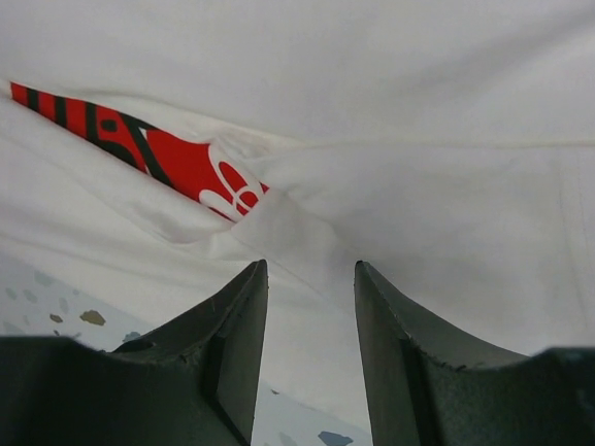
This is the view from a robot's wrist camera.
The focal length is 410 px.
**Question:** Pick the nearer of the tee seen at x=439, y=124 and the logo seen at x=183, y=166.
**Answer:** tee

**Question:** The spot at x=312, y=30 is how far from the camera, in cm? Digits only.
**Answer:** 16.5

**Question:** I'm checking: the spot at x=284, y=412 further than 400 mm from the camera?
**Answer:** no

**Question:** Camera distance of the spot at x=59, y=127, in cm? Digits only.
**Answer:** 21.9

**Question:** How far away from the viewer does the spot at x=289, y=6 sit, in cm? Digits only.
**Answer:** 16.5

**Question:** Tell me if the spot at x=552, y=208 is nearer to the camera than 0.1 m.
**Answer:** no

